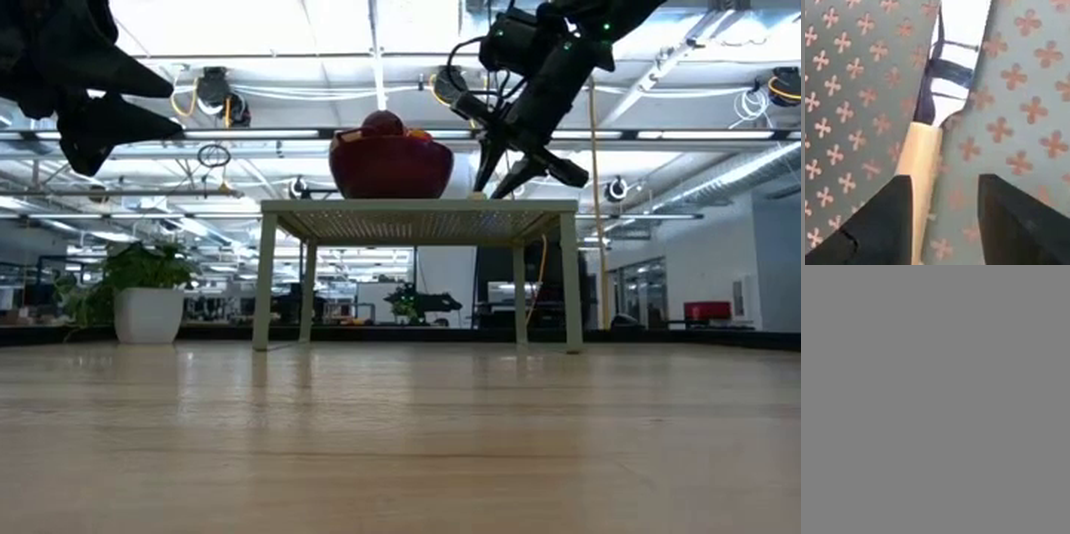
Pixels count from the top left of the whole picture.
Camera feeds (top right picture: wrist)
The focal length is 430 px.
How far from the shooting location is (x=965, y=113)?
5.22 inches

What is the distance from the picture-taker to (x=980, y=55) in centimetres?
13.1

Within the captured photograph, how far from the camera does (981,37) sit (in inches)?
5.06

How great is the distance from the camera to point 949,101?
5.17 inches

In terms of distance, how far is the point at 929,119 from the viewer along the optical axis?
13.3cm

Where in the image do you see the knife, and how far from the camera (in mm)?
(940, 76), 133 mm

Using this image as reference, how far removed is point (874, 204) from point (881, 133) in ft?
0.20

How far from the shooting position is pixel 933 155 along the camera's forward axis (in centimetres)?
13.2

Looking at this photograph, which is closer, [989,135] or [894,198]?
[894,198]

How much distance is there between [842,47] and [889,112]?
3.1 cm

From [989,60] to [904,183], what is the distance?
0.05m

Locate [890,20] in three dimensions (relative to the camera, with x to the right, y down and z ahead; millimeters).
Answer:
(-16, -38, 143)

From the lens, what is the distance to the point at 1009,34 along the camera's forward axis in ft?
0.42

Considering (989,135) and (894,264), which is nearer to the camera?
(894,264)

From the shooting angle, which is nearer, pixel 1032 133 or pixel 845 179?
pixel 1032 133

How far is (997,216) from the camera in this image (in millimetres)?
90

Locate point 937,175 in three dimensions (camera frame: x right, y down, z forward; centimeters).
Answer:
(0.0, 1.3, 13.6)
